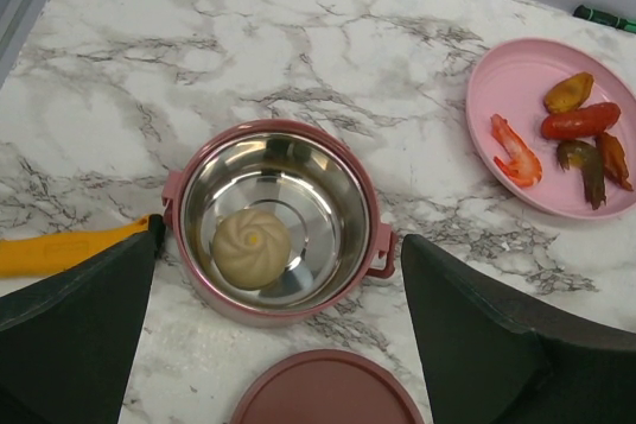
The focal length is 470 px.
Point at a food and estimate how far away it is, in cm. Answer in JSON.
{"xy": [525, 168], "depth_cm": 43.2}
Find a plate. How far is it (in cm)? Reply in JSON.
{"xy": [512, 80], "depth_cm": 48.3}
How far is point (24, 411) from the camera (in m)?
0.078
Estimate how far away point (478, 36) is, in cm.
50.8
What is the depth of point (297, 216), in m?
0.390
